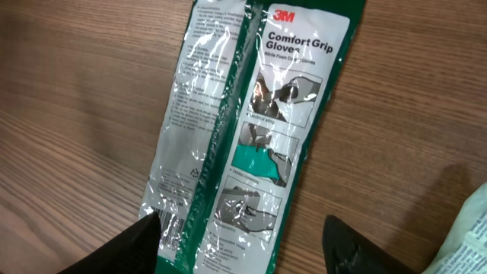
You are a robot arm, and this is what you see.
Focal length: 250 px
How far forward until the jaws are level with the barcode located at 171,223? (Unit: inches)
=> Along the tool axis, the barcode located at 171,223 sits beyond the tool tip by 3.9 inches.
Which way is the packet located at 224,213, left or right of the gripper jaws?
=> To center on the packet located at 224,213, the arm must translate left.
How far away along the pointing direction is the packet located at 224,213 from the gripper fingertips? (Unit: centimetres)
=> Measured along the approach axis, the fingertips are short of the packet located at 224,213 by 8.9 centimetres.
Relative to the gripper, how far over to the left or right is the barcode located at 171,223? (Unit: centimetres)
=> To line the gripper up with the barcode located at 171,223, it needs to move 6.4 centimetres left.
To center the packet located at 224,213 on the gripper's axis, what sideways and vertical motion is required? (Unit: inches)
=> The sideways and vertical offset from the gripper's axis to the packet located at 224,213 is 0.6 inches left and 2.9 inches down.
